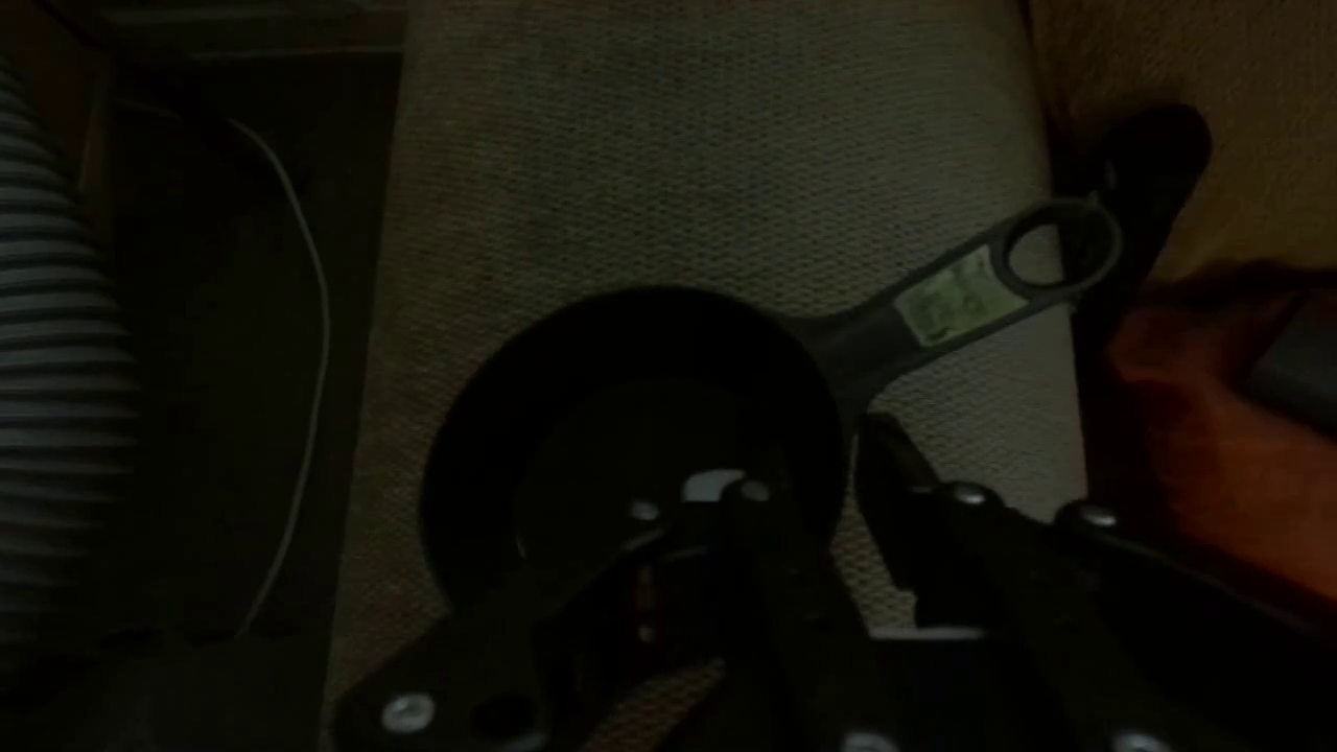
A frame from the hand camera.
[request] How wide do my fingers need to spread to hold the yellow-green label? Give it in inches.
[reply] 0.6 inches
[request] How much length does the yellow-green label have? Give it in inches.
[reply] 0.8 inches
